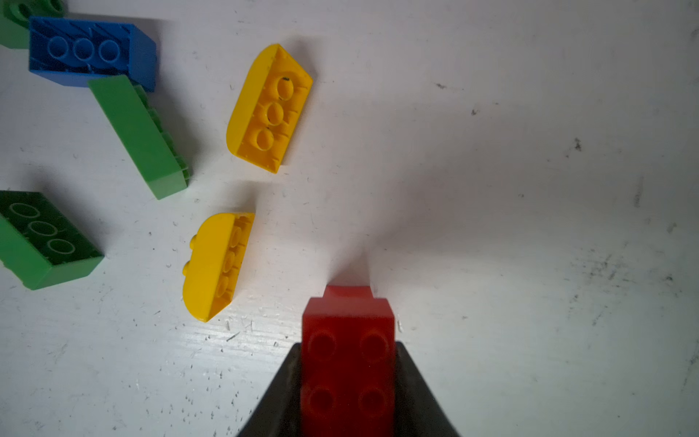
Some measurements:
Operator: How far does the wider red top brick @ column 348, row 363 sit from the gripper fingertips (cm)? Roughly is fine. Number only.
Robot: 2
